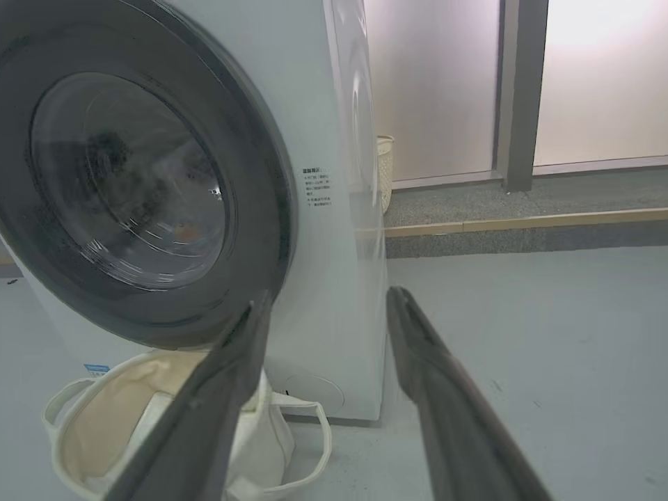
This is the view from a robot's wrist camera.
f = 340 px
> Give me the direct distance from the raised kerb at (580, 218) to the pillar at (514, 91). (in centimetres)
44.1 cm
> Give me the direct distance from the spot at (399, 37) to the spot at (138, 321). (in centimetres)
115.0 cm
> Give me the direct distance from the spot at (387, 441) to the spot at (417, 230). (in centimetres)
65.5 cm
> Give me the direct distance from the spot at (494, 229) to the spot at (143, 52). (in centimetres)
99.2 cm
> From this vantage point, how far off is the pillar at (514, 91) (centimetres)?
106.9 cm
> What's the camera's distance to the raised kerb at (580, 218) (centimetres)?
98.7 cm
